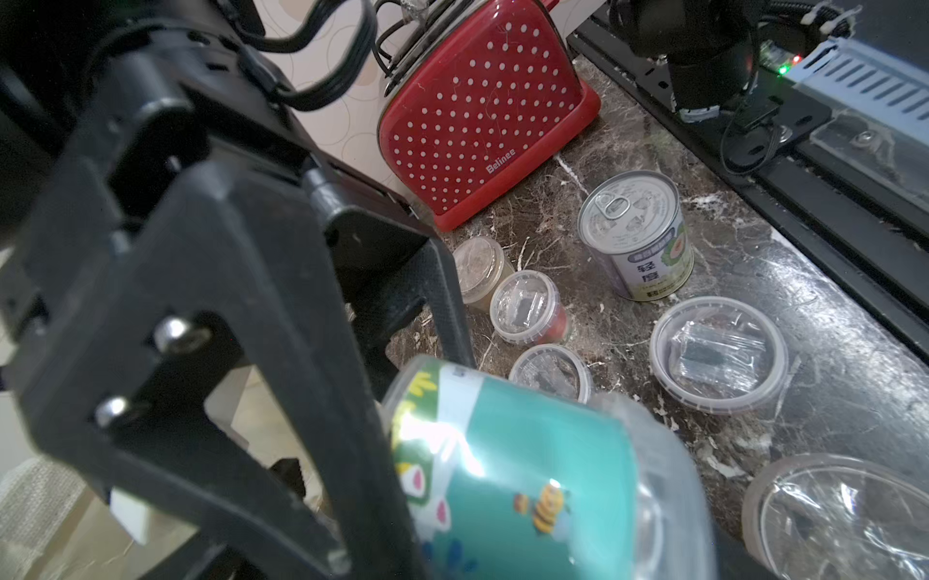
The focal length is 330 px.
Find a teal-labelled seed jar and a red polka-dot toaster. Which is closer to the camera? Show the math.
Teal-labelled seed jar: at (517, 470), depth ≈ 6.3 cm
Red polka-dot toaster: at (491, 105), depth ≈ 39.1 cm
Comparison: 6.3 < 39.1
Closer: teal-labelled seed jar
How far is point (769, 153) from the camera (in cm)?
27.3
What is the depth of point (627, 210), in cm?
26.1
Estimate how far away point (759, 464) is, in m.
0.214
